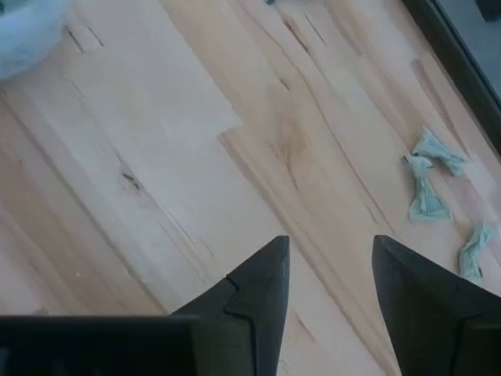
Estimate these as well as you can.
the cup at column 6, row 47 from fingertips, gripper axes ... Left 12 centimetres; up 6 centimetres; forward 3 centimetres
